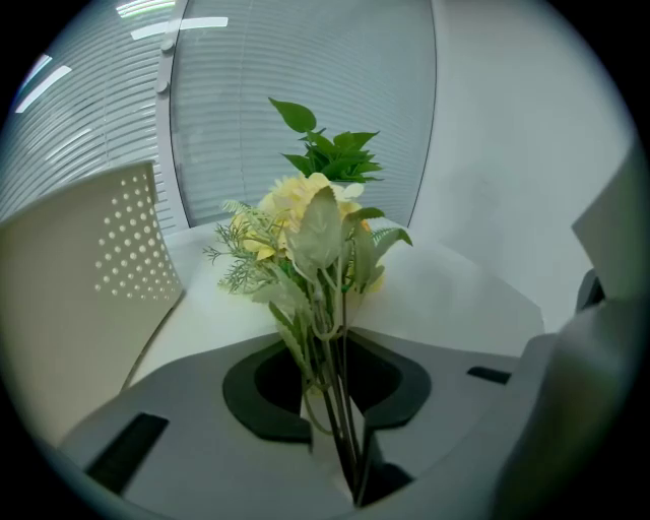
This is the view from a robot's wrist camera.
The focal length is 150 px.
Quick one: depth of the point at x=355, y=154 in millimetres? 242 mm.
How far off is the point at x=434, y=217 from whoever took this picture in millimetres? 774 mm.
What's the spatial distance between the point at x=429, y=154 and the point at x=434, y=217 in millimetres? 367 mm.
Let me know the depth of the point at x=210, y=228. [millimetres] 286 mm.
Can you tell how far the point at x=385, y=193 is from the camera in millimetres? 647 mm.
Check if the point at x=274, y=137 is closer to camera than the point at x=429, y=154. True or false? True.
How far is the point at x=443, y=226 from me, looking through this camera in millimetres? 746 mm.
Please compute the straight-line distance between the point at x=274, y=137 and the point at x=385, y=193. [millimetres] 522 mm.
